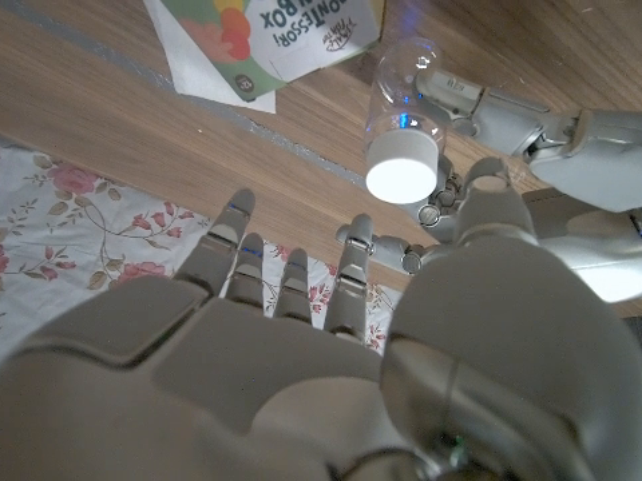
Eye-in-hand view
how far apart the white cap located at 403,171 and the surface at 130,47 -> Around 0.292 m.
Judge whether the medicine bottle located at 409,83 lies more than 0.4 m away from the camera. True or false? -> False
Need the closer of the surface at 316,108 and the surface at 56,187 to the camera. -> That's the surface at 316,108.
